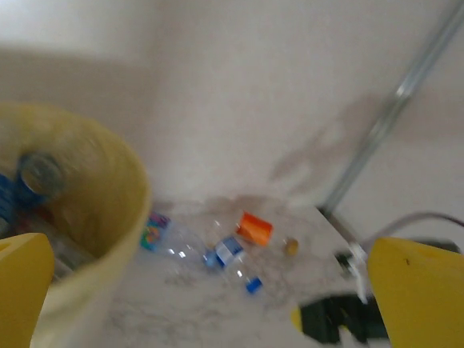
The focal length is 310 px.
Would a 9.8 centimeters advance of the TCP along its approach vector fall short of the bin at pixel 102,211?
Yes
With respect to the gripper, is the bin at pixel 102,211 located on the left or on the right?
left
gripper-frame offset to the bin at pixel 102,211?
Left by 13.5 centimeters, down by 17.9 centimeters and forward by 23.1 centimeters
